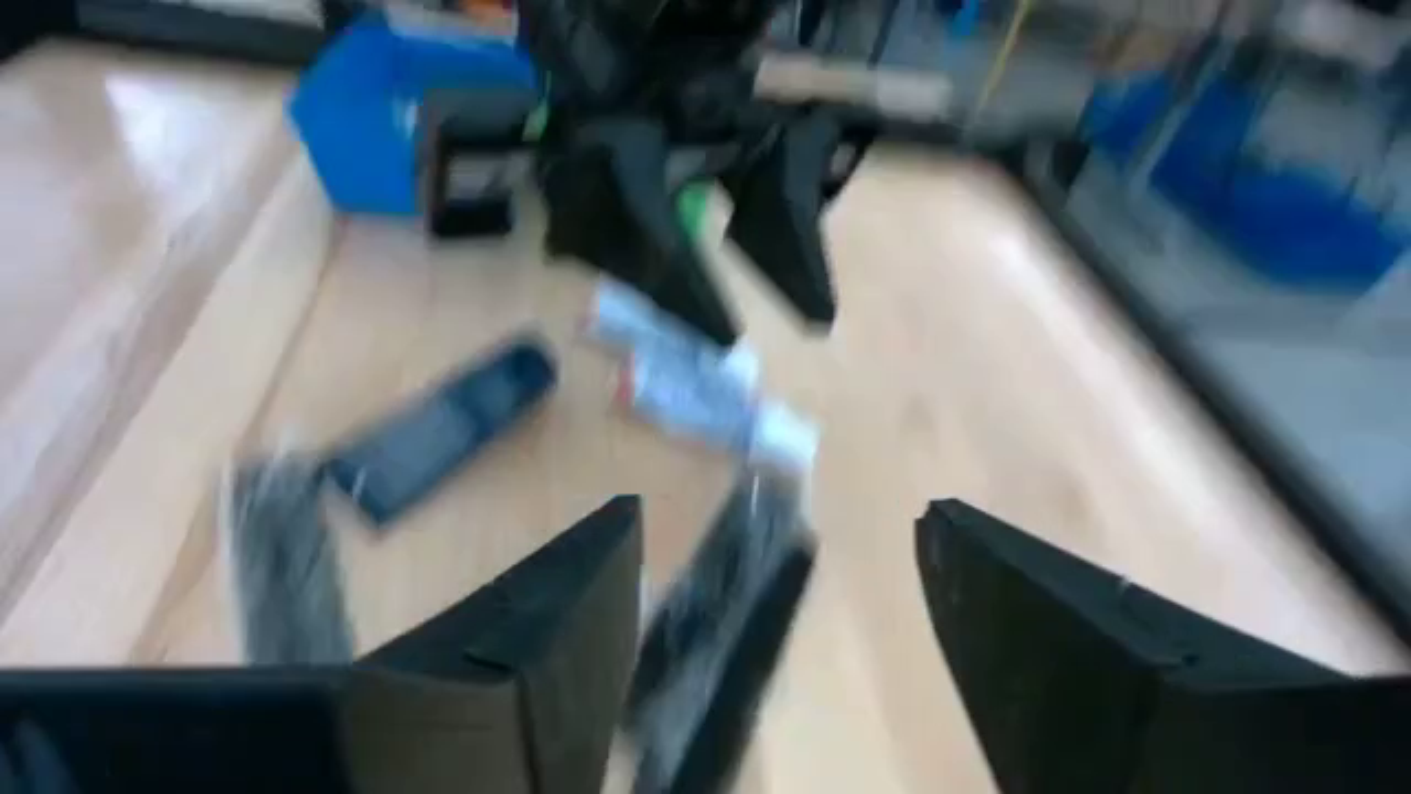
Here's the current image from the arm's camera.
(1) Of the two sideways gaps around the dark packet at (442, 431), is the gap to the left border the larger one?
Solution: No
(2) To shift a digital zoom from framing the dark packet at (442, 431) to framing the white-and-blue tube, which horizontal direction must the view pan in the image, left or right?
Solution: Right
